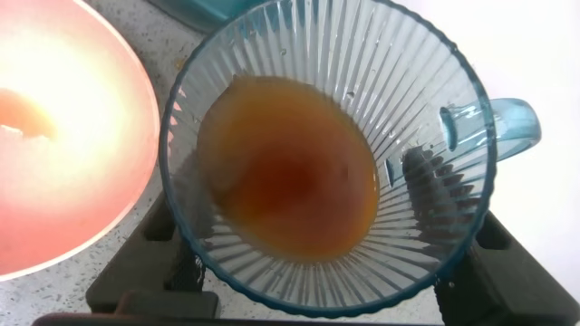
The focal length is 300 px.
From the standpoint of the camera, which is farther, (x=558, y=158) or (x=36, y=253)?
(x=558, y=158)

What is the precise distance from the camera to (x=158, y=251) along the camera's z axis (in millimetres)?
76

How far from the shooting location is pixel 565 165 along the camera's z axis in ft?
1.381

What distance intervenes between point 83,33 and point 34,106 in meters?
0.063

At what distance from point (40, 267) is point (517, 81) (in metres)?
0.507

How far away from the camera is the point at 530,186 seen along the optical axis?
1.451 ft

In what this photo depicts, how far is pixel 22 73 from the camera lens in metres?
0.180

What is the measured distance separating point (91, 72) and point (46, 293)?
0.489 ft

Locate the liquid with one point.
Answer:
(290, 181)

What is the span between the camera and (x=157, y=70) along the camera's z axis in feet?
0.806

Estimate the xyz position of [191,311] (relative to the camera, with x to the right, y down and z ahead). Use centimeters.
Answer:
(-2.0, 3.1, 6.2)

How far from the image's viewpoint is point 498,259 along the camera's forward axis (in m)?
0.075

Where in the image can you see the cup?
[327, 155]

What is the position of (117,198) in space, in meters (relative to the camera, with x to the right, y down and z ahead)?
(-0.101, 0.019, 0.173)

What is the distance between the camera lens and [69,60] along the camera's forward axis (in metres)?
0.178

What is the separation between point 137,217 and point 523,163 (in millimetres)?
502

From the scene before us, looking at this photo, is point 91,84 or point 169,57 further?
point 169,57

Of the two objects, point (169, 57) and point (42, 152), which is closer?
point (42, 152)

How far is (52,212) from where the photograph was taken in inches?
7.02
